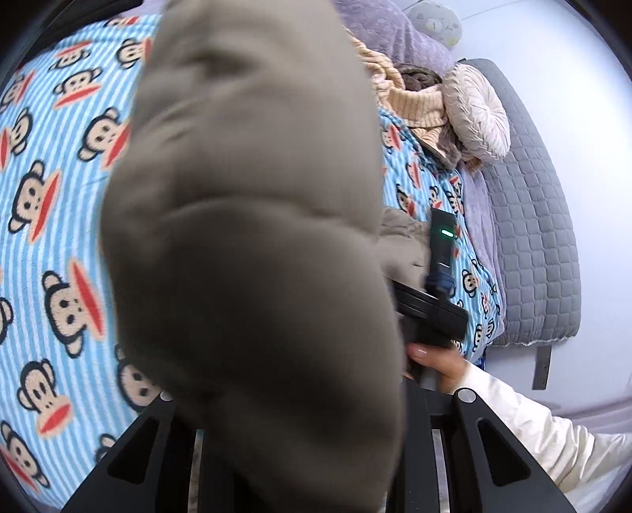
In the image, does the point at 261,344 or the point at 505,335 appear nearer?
the point at 261,344

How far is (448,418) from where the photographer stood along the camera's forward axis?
0.209 ft

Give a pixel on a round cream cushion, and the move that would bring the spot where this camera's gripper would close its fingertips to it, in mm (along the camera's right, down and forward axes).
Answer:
[478, 115], offset (500, -517, 392)

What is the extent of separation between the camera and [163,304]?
55mm

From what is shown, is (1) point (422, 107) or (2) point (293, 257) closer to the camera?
(2) point (293, 257)

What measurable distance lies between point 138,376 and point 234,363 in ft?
0.593

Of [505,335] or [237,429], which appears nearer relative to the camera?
[237,429]

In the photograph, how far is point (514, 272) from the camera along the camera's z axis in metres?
0.839

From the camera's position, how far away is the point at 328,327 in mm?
52

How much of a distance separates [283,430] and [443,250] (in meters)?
0.215

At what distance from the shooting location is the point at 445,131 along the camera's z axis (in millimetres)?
630

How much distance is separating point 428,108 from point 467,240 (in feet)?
1.476

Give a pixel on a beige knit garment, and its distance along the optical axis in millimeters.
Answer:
(415,107), 574 millimeters

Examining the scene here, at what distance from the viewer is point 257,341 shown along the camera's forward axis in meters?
0.053

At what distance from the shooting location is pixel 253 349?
2.09 inches

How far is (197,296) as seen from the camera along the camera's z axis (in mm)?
54

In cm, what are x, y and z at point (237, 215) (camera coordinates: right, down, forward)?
(-1.8, -1.2, 5.2)

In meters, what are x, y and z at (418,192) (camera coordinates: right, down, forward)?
(0.258, -0.198, 0.571)

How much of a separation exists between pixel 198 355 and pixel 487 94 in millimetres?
1002
